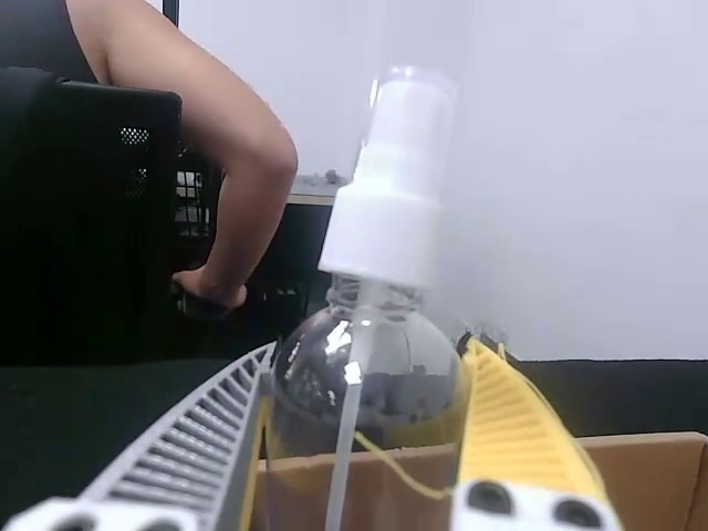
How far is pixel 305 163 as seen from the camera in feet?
6.685

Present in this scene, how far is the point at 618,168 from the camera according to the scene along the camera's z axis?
87.3 cm

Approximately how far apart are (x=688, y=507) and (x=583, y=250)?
0.843m

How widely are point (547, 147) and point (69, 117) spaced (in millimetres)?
920

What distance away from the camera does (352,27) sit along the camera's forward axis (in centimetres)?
188.7

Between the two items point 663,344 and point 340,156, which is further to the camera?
point 340,156

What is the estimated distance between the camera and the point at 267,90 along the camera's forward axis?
195.6 cm

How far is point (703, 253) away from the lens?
714 mm

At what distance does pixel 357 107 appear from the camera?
1965 millimetres

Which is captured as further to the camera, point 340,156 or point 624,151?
point 340,156

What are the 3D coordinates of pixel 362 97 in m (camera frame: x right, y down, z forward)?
(0.080, -0.631, 1.955)

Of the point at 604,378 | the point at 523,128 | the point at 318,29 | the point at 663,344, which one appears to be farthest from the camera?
the point at 318,29

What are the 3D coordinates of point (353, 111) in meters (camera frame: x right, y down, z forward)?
(0.046, -0.585, 1.970)

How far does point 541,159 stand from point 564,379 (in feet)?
2.718

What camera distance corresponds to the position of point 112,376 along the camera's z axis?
11.29 inches

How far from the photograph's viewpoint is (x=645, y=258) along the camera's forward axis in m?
0.809

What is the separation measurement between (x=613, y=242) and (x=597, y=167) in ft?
0.481

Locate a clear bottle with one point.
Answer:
(365,376)
